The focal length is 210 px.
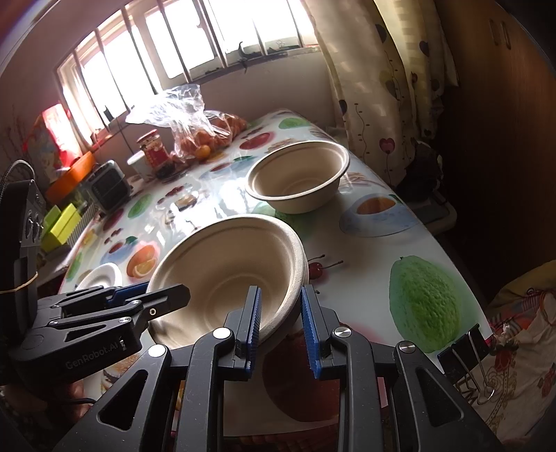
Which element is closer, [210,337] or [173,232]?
[210,337]

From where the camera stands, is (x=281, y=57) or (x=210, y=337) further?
(x=281, y=57)

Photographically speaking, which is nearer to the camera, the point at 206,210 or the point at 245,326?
the point at 245,326

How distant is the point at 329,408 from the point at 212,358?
0.367ft

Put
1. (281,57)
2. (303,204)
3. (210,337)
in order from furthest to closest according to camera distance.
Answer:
1. (281,57)
2. (303,204)
3. (210,337)

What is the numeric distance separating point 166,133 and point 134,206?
38.6 cm

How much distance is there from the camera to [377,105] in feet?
1.311

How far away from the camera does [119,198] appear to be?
1.612ft

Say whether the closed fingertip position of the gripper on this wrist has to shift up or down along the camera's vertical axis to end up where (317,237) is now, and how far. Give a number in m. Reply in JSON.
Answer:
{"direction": "up", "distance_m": 0.035}

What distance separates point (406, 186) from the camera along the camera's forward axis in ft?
1.837

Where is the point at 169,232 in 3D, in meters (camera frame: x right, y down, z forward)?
(-0.178, -0.007, 0.320)

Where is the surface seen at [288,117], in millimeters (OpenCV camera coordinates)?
(29, -328, 526)

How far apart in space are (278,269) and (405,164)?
1.595 ft

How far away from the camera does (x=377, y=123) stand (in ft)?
1.408

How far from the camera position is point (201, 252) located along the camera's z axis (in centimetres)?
19.1

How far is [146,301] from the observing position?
123 mm

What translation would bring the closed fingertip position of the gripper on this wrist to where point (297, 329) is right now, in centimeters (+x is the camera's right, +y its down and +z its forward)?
(1.5, 4.0, 3.7)

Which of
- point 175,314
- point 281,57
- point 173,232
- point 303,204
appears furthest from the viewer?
point 281,57

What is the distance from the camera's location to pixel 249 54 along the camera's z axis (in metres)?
0.554

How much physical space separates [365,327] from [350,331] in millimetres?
85

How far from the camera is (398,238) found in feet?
0.624

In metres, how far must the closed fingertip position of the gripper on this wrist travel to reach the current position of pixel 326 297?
0.065

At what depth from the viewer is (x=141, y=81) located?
1.708ft

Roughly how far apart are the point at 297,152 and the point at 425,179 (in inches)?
19.62

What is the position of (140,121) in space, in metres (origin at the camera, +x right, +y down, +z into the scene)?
(-0.405, -0.341, 0.470)

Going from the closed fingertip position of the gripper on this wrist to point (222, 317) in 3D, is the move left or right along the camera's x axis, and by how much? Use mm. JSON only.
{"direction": "left", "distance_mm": 49}

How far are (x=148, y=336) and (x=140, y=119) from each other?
0.594 m
